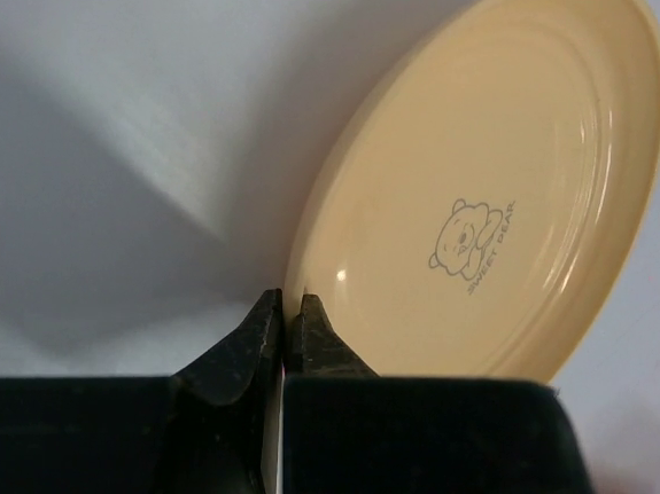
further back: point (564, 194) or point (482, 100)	Point (564, 194)
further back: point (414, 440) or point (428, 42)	Point (428, 42)
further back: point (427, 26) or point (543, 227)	Point (543, 227)
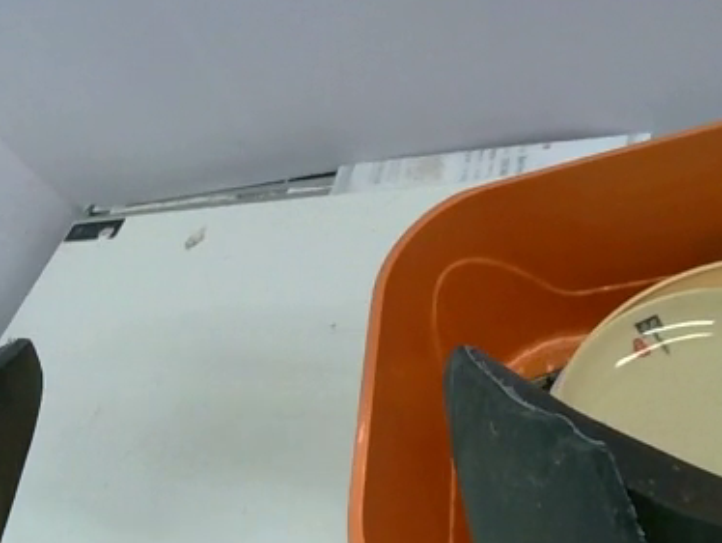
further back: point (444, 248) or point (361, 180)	Point (361, 180)
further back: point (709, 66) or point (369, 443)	Point (709, 66)
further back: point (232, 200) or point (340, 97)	Point (232, 200)
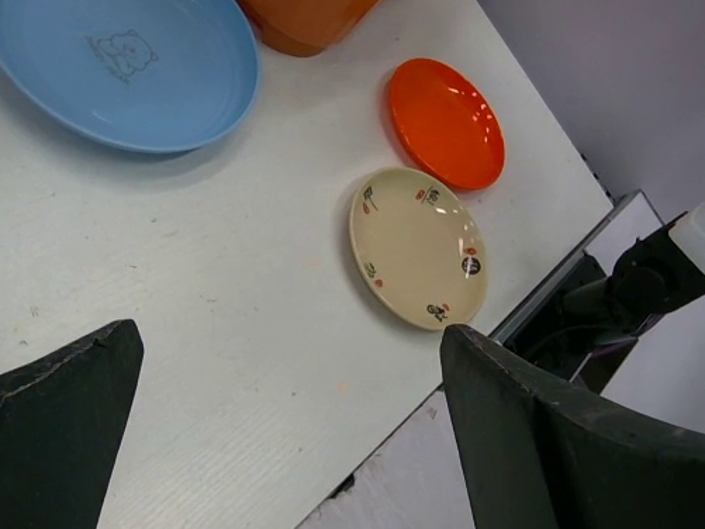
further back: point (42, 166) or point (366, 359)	Point (366, 359)
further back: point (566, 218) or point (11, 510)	Point (566, 218)
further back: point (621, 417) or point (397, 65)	Point (397, 65)
